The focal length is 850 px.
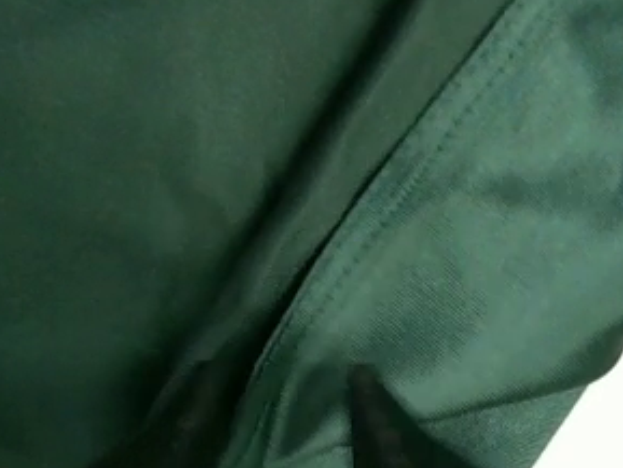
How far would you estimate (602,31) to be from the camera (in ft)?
0.53

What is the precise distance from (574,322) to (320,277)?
0.05 m

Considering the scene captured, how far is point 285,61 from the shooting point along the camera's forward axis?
6.19 inches

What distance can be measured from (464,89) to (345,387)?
2.34 inches

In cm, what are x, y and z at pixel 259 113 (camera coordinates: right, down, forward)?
(-1.0, -2.2, 15.8)

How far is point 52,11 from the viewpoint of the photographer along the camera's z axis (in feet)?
0.47

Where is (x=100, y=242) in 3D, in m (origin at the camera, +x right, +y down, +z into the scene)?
(-0.039, 0.002, 0.155)

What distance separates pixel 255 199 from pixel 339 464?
5.6 centimetres

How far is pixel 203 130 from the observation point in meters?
0.16

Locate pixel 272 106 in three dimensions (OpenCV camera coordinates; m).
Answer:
(-0.007, -0.023, 0.159)

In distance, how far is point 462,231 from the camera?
0.16m

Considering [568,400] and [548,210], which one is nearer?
[548,210]

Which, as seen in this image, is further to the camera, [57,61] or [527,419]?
[527,419]

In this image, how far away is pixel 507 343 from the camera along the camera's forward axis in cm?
16.5

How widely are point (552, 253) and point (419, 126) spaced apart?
0.118ft

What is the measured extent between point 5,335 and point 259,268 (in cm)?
4.9

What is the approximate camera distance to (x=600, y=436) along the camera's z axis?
199 millimetres

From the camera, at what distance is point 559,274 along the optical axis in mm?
164

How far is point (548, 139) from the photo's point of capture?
0.535 ft

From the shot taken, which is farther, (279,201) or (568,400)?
(568,400)
